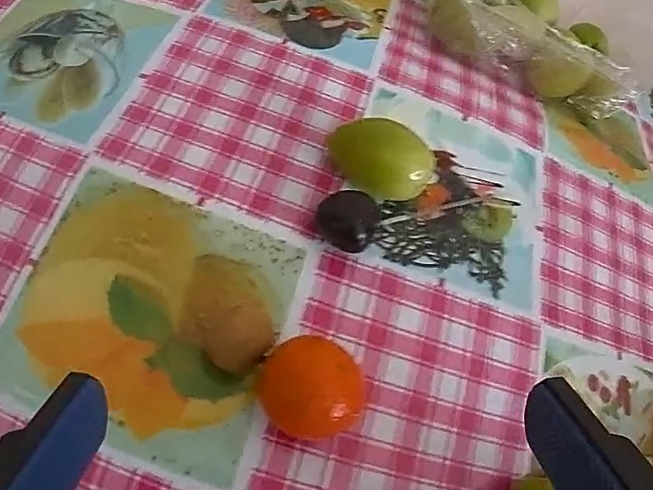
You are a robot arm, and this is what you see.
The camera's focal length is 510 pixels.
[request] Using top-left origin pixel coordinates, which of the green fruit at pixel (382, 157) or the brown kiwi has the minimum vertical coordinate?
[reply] The green fruit
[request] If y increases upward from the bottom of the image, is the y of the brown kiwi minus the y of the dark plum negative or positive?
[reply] Negative
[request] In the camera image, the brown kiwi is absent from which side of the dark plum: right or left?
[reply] Right
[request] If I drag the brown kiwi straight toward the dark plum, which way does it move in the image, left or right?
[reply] Right
